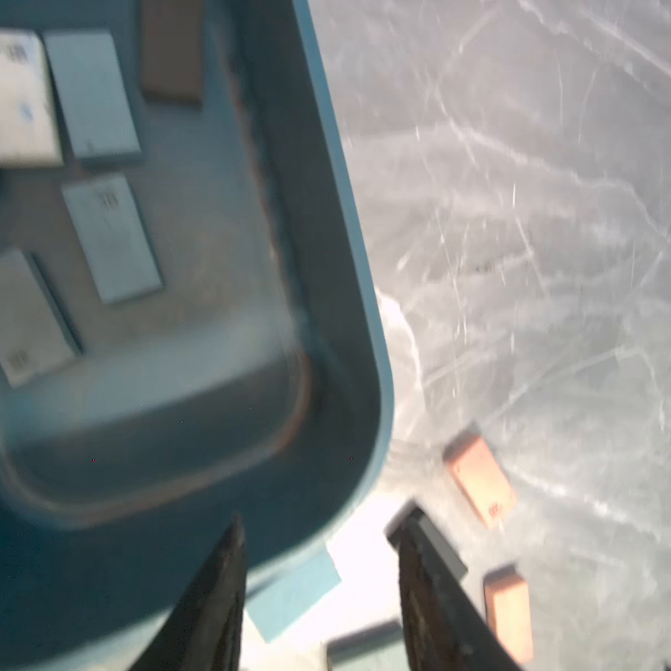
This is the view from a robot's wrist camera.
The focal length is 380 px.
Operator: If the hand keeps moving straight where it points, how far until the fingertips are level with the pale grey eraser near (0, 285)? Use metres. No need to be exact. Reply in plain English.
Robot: Along the gripper's pointing direction, the pale grey eraser near (0, 285) lies ahead of the fingertips by 0.07 metres.
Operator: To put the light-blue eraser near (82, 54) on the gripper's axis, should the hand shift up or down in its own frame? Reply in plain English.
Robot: In the end effector's frame, pointing straight at the light-blue eraser near (82, 54) requires the gripper to move up.
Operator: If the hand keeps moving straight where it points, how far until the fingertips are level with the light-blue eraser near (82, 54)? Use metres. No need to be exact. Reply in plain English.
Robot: Along the gripper's pointing direction, the light-blue eraser near (82, 54) lies ahead of the fingertips by 0.12 metres.
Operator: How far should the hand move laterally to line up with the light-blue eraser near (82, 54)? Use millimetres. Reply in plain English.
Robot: The off-center distance of the light-blue eraser near (82, 54) from the gripper centerline is 97 millimetres to the left.
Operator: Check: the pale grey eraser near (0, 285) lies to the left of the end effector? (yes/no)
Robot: Yes.
